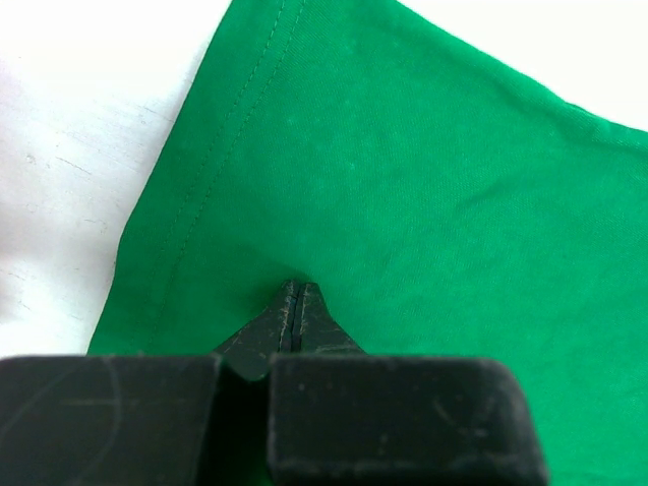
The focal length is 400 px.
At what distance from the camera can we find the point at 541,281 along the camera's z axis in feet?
0.503

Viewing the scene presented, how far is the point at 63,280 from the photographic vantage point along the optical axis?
13.8 cm

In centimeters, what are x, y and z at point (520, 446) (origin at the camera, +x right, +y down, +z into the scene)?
(1.5, 1.6, 3.0)

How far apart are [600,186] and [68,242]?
0.191 meters

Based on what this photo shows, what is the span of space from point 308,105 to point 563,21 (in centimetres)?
9.6

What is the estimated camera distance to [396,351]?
0.154m

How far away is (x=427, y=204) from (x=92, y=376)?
0.407 feet

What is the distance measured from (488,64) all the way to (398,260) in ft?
0.242

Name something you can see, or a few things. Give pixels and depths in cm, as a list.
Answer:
- green cloth (425, 182): 14.0 cm

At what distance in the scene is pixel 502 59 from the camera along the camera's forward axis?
141 millimetres

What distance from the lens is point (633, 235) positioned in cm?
15.0

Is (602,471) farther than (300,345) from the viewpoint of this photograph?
Yes

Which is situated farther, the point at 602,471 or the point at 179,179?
the point at 602,471

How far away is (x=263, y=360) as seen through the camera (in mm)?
76

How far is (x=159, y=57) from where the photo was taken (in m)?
0.128

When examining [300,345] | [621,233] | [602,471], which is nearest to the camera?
[300,345]

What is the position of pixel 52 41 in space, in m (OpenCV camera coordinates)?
(-0.085, -0.064, 0.123)

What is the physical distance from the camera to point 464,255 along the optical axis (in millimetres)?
147
